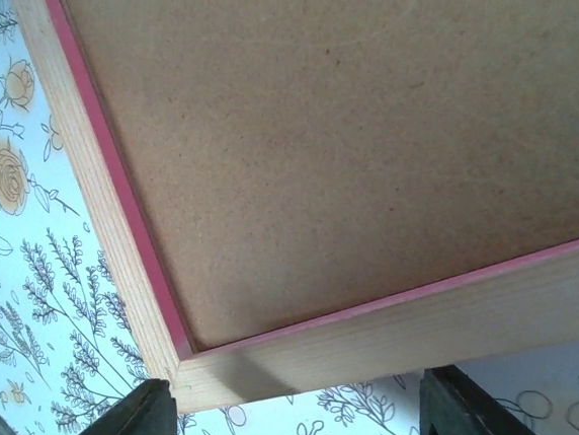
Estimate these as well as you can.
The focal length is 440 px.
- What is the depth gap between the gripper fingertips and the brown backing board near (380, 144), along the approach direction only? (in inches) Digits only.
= 0.5
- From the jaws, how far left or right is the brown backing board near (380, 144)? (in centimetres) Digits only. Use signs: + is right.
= +1.9
